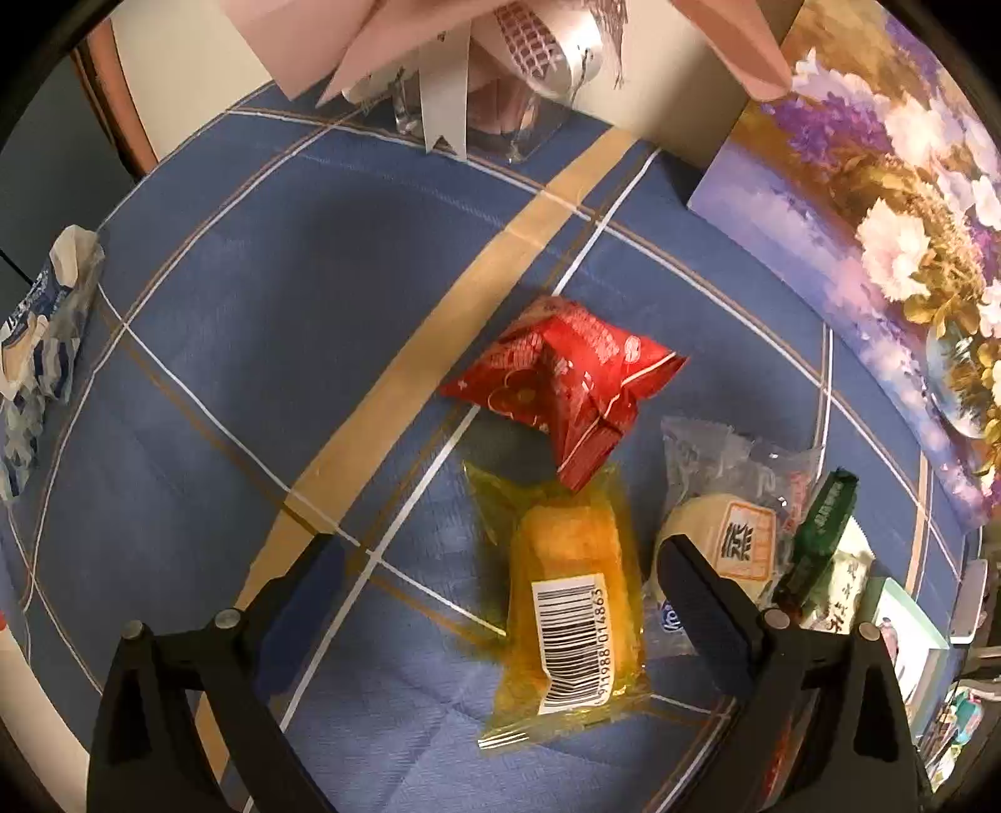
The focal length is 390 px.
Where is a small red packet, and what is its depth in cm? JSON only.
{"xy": [561, 371], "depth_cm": 12.5}
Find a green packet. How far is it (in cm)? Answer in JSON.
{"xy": [818, 535], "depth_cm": 11.5}
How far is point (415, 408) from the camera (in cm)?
16.5
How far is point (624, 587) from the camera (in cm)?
11.8
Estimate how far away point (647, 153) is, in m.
0.25
